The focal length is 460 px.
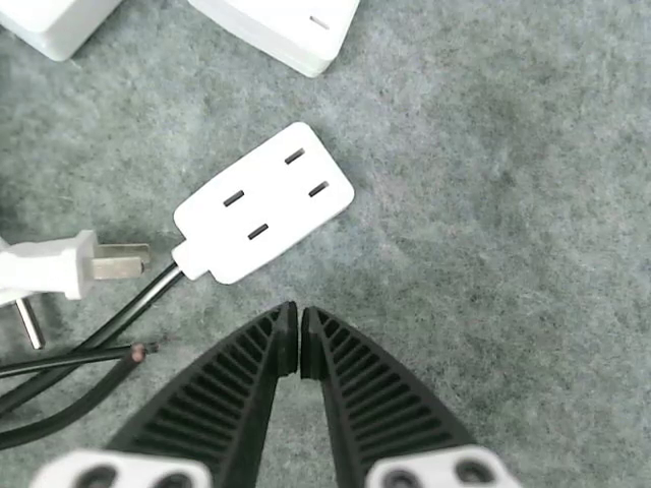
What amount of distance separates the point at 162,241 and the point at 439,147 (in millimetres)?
102

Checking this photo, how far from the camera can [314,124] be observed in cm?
16.1

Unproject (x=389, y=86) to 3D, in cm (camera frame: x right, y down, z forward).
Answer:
(2.5, -5.4, 16.6)

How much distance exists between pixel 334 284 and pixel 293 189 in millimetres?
38

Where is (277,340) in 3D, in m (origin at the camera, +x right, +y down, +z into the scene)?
(-0.011, 0.025, 0.115)

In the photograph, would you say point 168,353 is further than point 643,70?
No

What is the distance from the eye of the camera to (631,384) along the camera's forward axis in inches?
6.74

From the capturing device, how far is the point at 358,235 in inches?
6.33

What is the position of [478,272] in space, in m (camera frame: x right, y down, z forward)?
(0.057, 0.012, 0.166)

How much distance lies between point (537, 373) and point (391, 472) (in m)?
0.115

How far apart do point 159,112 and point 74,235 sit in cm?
4.8

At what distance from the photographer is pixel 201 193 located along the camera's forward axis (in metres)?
0.139

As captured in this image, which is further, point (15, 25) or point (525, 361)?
point (525, 361)

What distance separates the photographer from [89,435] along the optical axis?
0.473ft

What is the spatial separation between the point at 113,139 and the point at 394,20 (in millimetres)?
106

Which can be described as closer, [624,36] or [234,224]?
[234,224]

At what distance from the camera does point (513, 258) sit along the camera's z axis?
16.8 cm

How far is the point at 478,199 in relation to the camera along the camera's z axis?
0.168m

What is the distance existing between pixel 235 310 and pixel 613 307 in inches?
5.45

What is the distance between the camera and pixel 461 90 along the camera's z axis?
0.170 metres

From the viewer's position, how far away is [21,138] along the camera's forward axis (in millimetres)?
147
